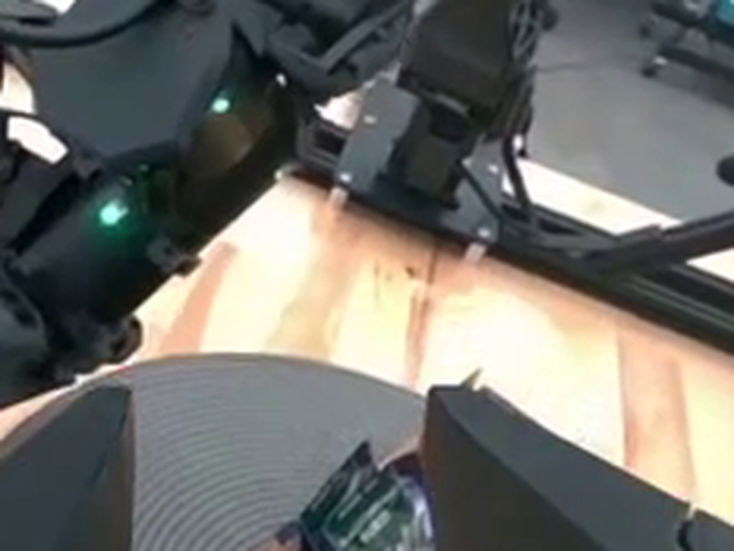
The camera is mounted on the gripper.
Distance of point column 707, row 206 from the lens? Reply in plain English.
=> The depth of point column 707, row 206 is 316.1 cm.
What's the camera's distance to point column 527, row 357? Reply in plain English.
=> Along the camera's viewing axis, point column 527, row 357 is 69.7 cm out.
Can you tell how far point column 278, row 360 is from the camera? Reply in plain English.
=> The camera is separated from point column 278, row 360 by 59.2 cm.
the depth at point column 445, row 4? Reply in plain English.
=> From where the picture was taken, point column 445, row 4 is about 66.6 cm away.
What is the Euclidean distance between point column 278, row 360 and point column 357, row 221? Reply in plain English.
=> The 3D distance between point column 278, row 360 and point column 357, row 221 comes to 19.0 cm.
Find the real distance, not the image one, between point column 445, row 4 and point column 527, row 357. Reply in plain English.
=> Straight-line distance, point column 445, row 4 to point column 527, row 357: 23.5 cm.
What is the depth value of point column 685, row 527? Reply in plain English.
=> Looking through the camera, point column 685, row 527 is about 7.7 cm away.
